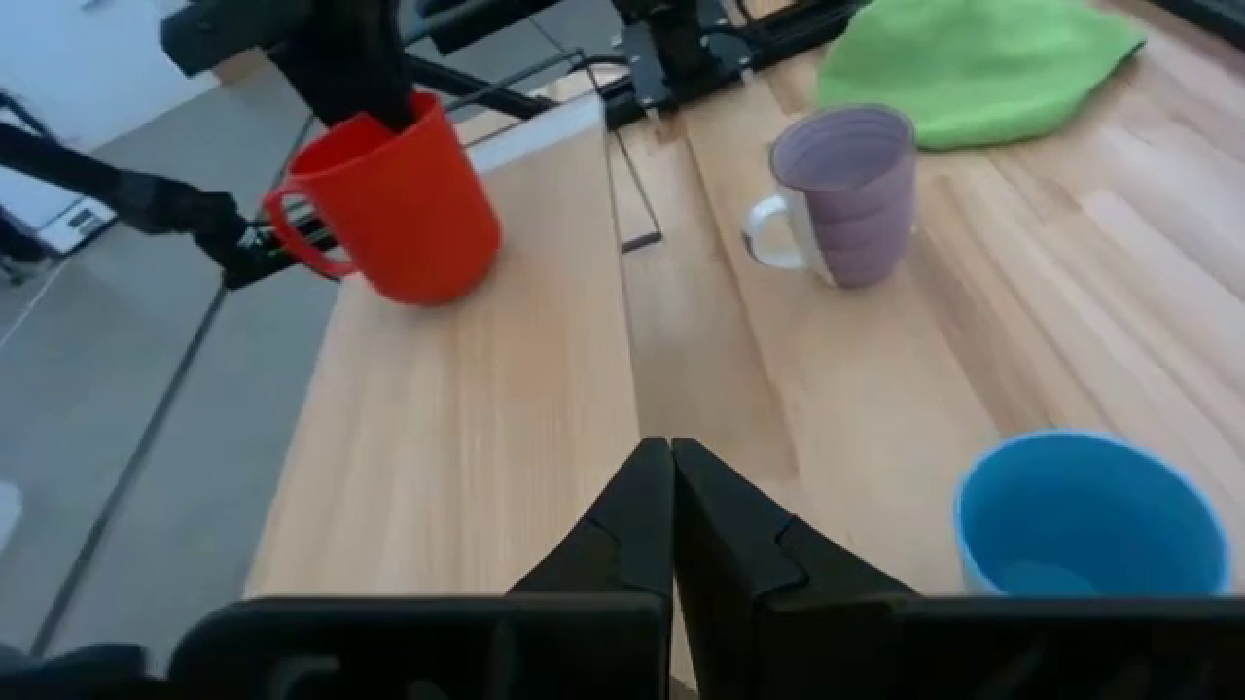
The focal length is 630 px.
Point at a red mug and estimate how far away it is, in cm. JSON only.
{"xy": [391, 185], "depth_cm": 30.5}
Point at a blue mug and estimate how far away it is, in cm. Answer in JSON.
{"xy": [1086, 522], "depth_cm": 26.1}
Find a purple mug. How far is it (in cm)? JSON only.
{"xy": [845, 152], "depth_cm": 43.0}
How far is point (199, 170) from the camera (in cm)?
383.6
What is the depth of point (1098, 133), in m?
0.452
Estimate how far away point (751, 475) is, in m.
0.382
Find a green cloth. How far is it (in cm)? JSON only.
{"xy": [987, 67], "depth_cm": 52.5}
